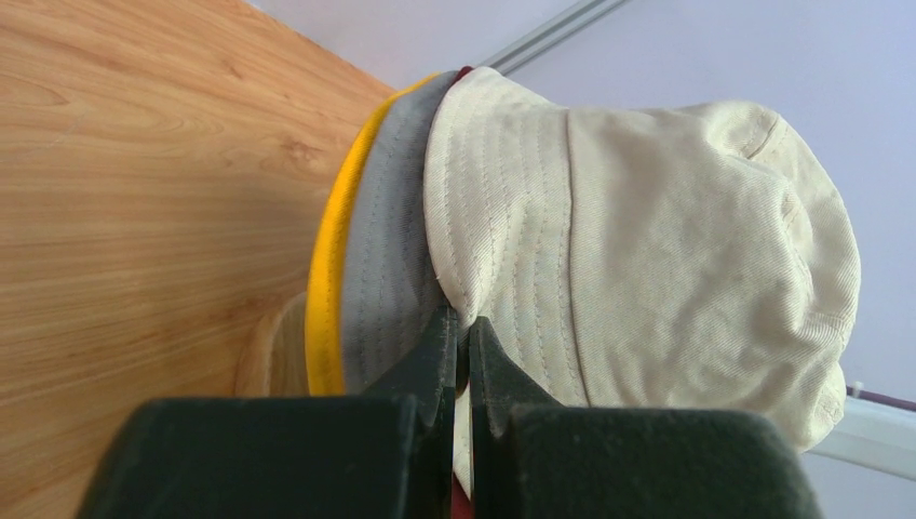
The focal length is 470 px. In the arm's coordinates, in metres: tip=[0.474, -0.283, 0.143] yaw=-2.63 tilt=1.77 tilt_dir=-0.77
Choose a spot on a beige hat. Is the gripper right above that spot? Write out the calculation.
Beige hat: at (641, 231)
Going straight down, the gripper lands at: (197, 464)
Gap right in the image ≈ 0.019 m
Gap up in the image ≈ 0.027 m
Image right, in the arm's axes = (cos(yaw), sin(yaw)) = (cos(-2.63), sin(-2.63)) = (-0.872, -0.490)
Image up, in the arm's axes = (-sin(yaw), cos(yaw)) = (0.490, -0.872)
Move = gap right * image right + gap up * image up = 0.019 * (-0.872, -0.490) + 0.027 * (0.490, -0.872) = (-0.003, -0.033) m
New position = tip + move = (0.474, -0.283) + (-0.003, -0.033) = (0.471, -0.316) m
Distance to move = sqrt((-0.003)^2 + (-0.033)^2) = 0.033 m
Lined up (within 0.02 m)? 0.033 >= 0.02, so no
